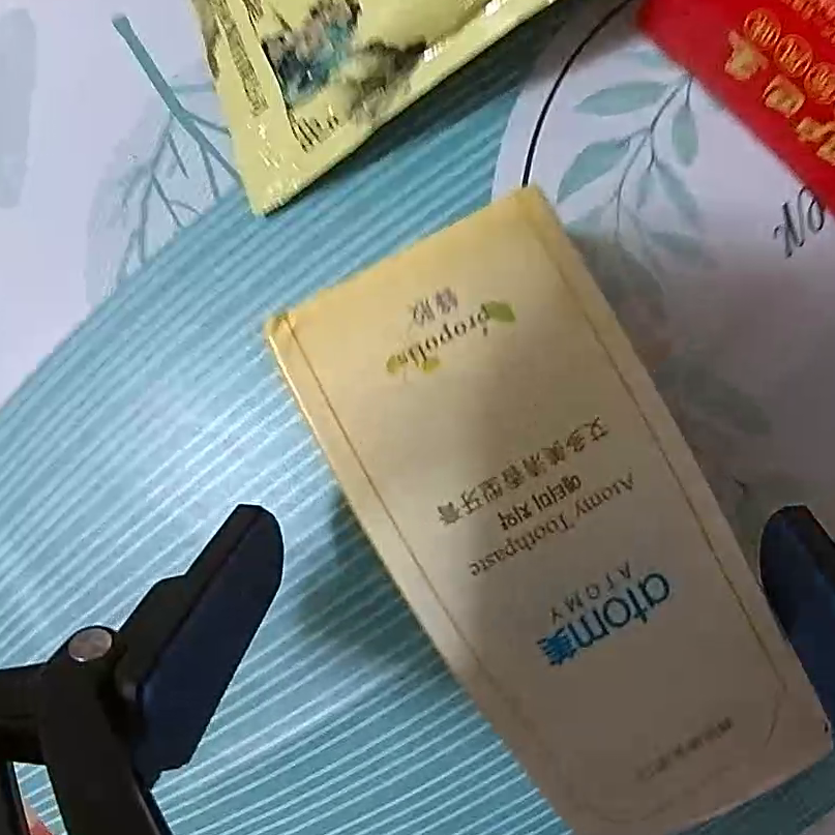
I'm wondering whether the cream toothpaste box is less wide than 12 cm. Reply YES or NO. YES
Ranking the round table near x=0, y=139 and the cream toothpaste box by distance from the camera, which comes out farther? the round table
